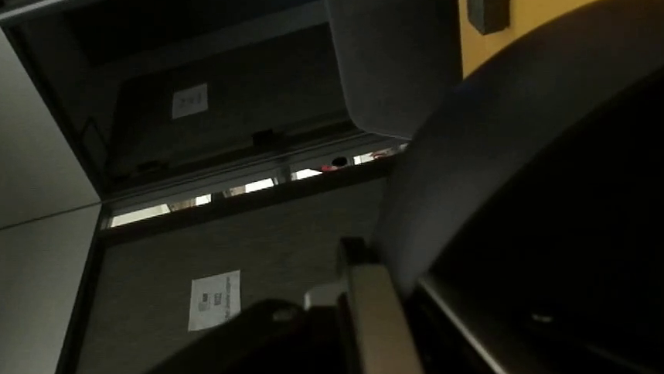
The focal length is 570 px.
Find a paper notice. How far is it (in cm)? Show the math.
Position in the image: (215, 300)
Edges: (190, 306), (240, 295)
Span in pixels = sqrt((240 - 190)^2 + (306 - 295)^2) = 51 px
Actual span ≈ 22.0 cm
Depth = focal length * actual span / span in pixels = 570 * 22.0 / 51 = 245.9 cm
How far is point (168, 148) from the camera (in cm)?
328.1
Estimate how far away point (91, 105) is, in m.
3.528
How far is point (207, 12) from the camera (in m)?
3.546
